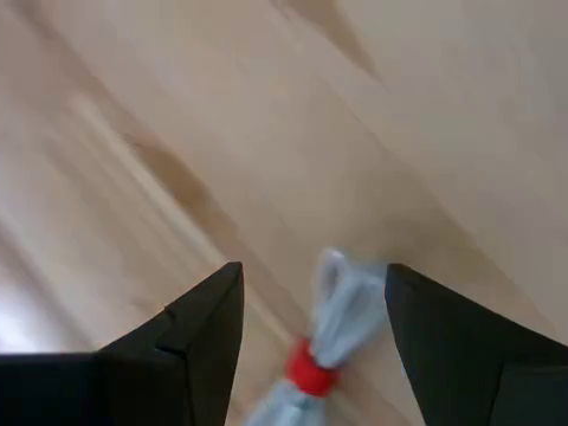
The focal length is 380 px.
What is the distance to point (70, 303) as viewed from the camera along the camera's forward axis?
213 mm

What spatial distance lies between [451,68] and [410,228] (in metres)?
0.071

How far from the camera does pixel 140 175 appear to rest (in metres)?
0.198

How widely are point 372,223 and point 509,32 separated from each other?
0.096 metres

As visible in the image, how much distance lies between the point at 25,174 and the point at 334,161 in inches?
6.81

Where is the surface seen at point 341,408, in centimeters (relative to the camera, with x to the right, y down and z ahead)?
(2.7, 9.3, 18.0)

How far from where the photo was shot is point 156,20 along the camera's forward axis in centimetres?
19.1

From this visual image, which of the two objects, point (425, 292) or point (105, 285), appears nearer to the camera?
point (425, 292)

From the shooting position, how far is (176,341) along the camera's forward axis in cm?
6.3

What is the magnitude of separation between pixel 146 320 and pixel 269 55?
14.8cm

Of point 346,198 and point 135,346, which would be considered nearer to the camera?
point 135,346

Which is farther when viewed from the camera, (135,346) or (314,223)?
(314,223)

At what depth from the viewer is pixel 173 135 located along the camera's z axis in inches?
7.59

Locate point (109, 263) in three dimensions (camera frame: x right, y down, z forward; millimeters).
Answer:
(-93, 27, 206)

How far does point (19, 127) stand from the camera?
215 mm

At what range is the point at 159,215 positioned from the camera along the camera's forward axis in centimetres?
19.7

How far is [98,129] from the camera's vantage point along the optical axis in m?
0.203

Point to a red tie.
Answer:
[311, 367]
